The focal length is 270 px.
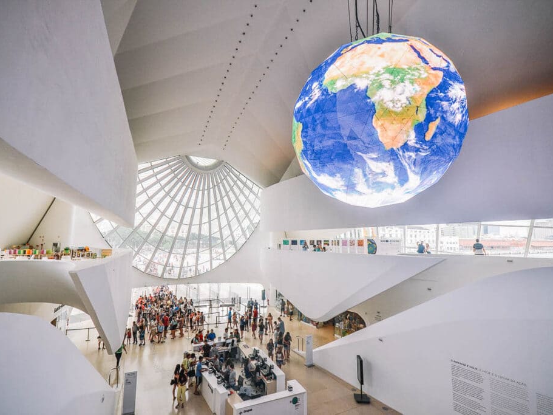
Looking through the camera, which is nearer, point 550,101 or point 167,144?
point 550,101

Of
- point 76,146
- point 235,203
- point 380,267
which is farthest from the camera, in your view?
point 235,203

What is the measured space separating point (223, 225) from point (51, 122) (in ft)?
75.8

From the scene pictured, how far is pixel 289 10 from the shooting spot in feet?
26.0

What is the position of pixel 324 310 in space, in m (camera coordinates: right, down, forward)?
(1.87, 4.03, 10.77)

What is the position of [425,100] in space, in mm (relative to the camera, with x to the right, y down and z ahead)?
(1723, -1234, 3219)

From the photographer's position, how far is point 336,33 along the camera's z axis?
27.3ft

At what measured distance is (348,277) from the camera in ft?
32.5

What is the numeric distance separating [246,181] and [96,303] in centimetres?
2024

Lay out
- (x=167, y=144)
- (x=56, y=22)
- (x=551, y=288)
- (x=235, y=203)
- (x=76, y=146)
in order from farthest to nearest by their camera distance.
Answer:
(x=235, y=203) → (x=167, y=144) → (x=551, y=288) → (x=76, y=146) → (x=56, y=22)

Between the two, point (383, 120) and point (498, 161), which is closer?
point (383, 120)

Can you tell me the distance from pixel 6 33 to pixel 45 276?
8.19 metres

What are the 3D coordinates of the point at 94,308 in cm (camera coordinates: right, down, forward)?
(-376, 209, 558)

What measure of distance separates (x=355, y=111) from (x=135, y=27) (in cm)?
712

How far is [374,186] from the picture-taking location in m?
3.59

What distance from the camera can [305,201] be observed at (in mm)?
12835

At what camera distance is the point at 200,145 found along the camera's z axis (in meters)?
15.2

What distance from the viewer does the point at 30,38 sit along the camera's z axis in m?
2.18

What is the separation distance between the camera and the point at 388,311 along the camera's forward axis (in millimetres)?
11704

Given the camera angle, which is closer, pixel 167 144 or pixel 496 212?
pixel 496 212

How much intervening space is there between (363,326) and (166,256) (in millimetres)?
16164

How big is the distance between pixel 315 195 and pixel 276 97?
4.42m

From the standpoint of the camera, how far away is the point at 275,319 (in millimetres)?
19177
